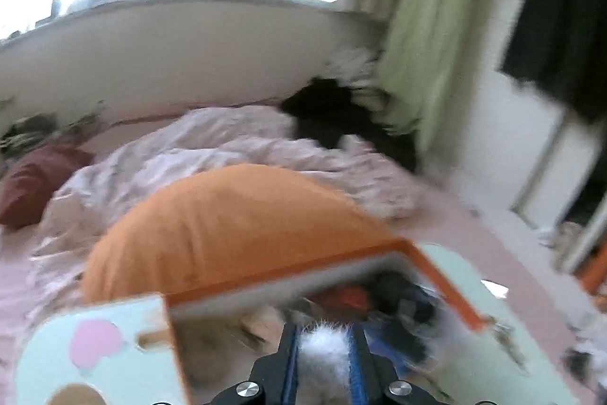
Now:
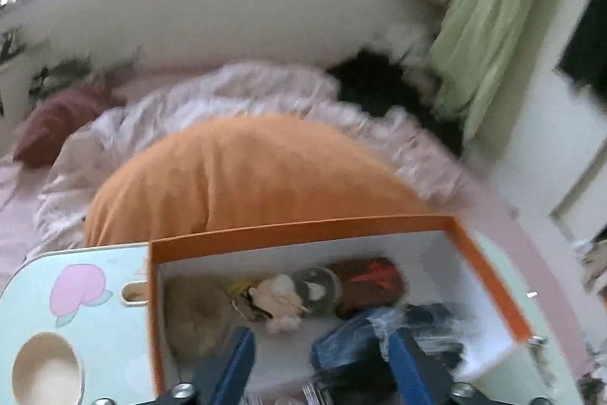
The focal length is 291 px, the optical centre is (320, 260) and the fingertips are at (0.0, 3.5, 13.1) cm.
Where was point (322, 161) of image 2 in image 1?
[289, 206]
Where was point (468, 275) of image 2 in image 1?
[427, 284]
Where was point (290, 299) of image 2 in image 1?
[279, 325]
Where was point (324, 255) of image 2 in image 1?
[302, 287]
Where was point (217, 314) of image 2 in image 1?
[222, 346]
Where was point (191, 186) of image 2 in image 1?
[179, 243]
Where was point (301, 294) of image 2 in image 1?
[288, 320]
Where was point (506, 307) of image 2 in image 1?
[461, 307]
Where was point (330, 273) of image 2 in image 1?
[308, 300]
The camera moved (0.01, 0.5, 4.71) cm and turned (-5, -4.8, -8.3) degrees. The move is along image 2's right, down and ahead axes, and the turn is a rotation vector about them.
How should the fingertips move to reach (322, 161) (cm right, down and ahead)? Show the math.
In image 1: (289, 206)
Lens distortion: too large to triangulate
Estimated depth ≈ 28.9 cm
Right of the camera ≈ 0.2 cm
Down from the camera ≈ -10.3 cm
From the fingertips = (right, down, depth) - fingertips = (0.2, -10.3, 28.9) - (0.0, 3.5, 13.1) = (0.2, -13.8, 15.8) cm
Is that point where the fingertips would close? no
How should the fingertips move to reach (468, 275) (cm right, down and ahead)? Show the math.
In image 1: (427, 284)
Lens distortion: too large to triangulate
Estimated depth ≈ 22.8 cm
Right of the camera ≈ 12.8 cm
Down from the camera ≈ 1.2 cm
From the fingertips = (right, down, depth) - fingertips = (12.8, 1.2, 22.8) - (0.0, 3.5, 13.1) = (12.8, -2.3, 9.7) cm
Is that point where the fingertips would close? no
